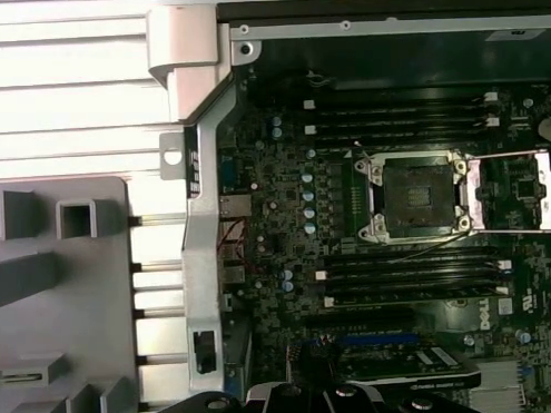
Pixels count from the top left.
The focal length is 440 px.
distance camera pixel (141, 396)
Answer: 384 millimeters.
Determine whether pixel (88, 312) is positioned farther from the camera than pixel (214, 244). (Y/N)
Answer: Y.
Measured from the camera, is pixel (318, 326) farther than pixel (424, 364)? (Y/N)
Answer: Y.
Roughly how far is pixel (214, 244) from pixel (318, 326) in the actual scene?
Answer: 180 millimeters.
